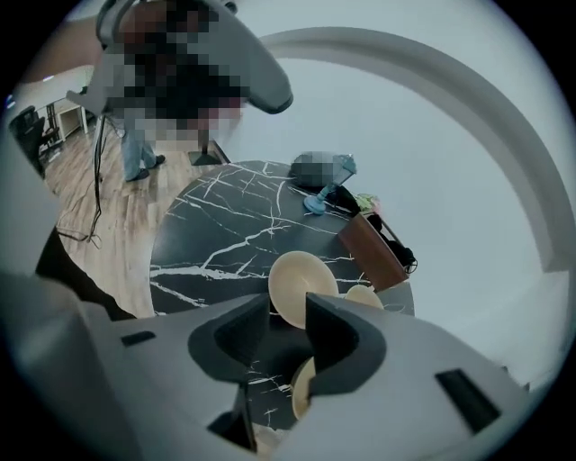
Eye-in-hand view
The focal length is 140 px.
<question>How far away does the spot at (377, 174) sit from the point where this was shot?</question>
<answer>541 mm.</answer>
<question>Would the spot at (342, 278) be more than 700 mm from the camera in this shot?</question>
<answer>Nope.</answer>
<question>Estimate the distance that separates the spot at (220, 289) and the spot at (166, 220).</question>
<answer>166 mm.</answer>
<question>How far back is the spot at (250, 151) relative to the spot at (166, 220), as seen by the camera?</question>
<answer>1022 mm.</answer>
